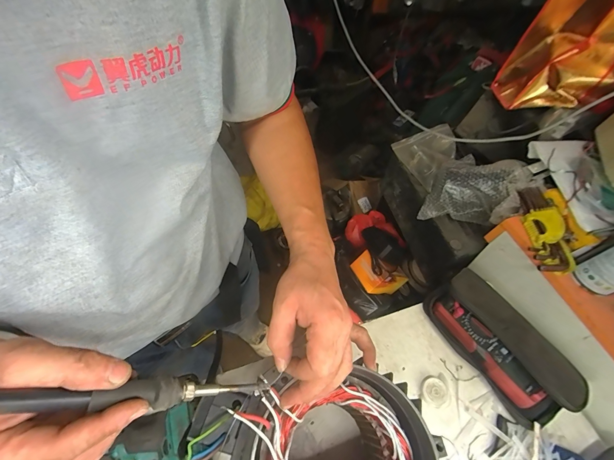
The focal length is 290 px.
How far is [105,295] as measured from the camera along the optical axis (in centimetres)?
25.9

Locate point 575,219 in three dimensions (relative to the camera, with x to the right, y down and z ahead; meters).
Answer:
(0.438, -0.017, 0.466)

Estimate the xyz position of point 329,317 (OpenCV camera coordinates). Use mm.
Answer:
(20, 77, 251)

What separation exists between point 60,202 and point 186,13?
0.534 feet

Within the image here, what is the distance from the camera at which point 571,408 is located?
1.274 feet

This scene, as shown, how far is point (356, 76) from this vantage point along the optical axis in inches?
69.40

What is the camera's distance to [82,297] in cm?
24.9

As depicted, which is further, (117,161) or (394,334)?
(394,334)

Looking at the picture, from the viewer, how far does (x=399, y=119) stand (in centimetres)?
190.7

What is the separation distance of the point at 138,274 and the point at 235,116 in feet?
0.652

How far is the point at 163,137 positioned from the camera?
0.242 m

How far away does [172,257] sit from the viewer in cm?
32.0

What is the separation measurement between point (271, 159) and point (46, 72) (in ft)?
0.719

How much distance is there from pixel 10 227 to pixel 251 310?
50.5 cm

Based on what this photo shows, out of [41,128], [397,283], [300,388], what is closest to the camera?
[41,128]

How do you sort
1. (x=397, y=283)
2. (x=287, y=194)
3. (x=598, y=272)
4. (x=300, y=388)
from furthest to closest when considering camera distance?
(x=397, y=283) > (x=598, y=272) > (x=287, y=194) > (x=300, y=388)

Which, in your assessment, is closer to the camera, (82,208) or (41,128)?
(41,128)

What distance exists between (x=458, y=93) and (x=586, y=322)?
71.5 centimetres

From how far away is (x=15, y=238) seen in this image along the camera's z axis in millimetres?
200

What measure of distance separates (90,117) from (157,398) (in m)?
0.202

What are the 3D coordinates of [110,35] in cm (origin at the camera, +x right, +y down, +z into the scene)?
(-11.8, -11.7, 17.1)

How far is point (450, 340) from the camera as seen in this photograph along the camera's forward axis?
1.617 ft

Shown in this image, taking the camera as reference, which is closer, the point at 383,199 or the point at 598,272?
the point at 598,272
